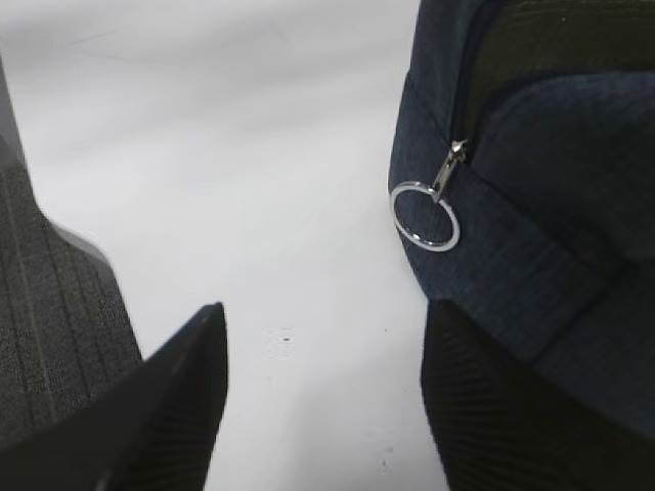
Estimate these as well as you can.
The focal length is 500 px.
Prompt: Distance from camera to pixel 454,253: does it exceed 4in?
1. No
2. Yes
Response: 2.

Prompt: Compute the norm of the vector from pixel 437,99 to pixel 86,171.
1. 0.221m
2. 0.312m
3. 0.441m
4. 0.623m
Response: 1.

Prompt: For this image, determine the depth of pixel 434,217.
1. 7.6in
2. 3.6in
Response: 1.

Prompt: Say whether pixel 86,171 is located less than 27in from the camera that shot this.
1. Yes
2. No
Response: 1.

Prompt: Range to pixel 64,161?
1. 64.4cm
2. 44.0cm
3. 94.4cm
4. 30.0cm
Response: 4.

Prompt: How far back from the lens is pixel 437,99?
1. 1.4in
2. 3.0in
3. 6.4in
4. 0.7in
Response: 3.

